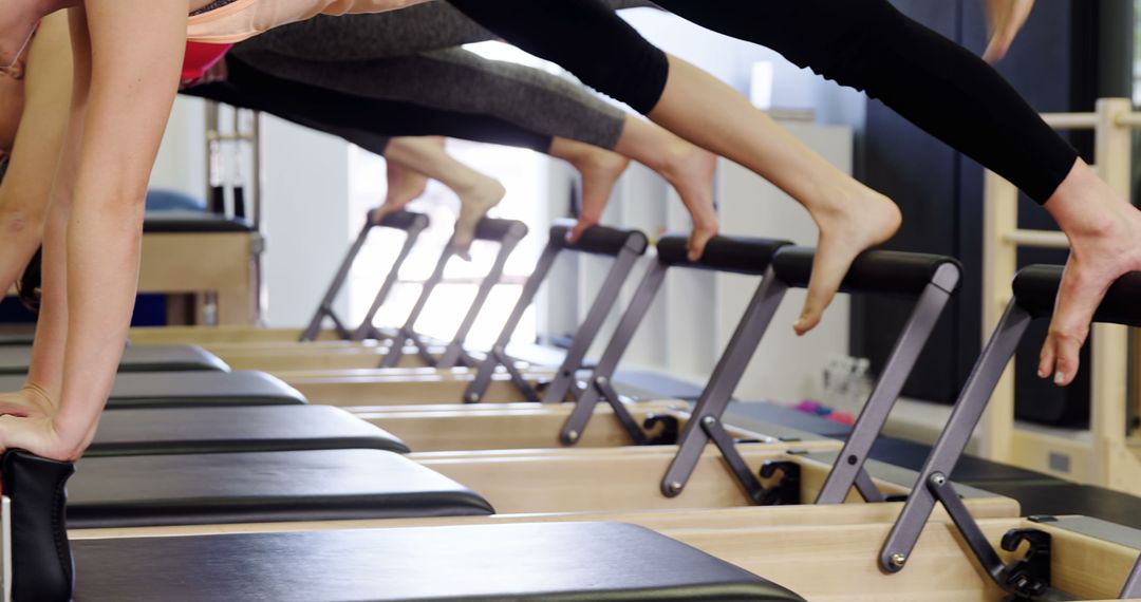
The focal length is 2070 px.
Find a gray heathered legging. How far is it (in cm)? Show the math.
Pixel: (457, 89)
Endpoints: (231, 52), (622, 116)
Span in pixels = sqrt((622 - 231)^2 + (116 - 52)^2) = 396 px
Real span ≈ 72.0 cm
Distance = focal length * real span / span in pixels = 2070 * 72.0 / 396 = 376.4 cm
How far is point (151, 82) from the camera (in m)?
2.10
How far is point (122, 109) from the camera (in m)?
2.09
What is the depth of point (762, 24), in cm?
246.6
